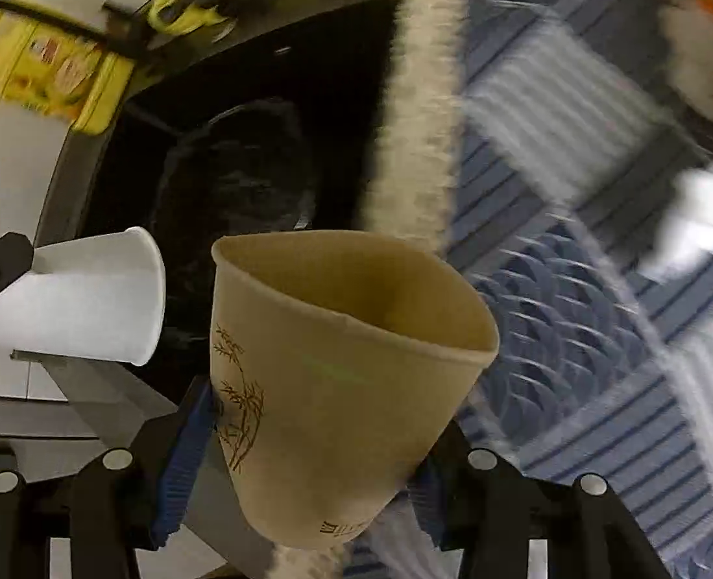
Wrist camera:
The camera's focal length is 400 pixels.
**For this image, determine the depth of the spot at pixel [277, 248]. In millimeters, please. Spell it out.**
one hundred seventeen millimetres

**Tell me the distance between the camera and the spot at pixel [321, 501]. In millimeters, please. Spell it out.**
ninety-three millimetres

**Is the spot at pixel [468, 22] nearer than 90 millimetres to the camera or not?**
no

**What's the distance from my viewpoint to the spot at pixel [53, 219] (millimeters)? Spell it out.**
four hundred thirty-three millimetres

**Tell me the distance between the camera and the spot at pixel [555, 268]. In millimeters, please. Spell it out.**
one hundred fifty millimetres

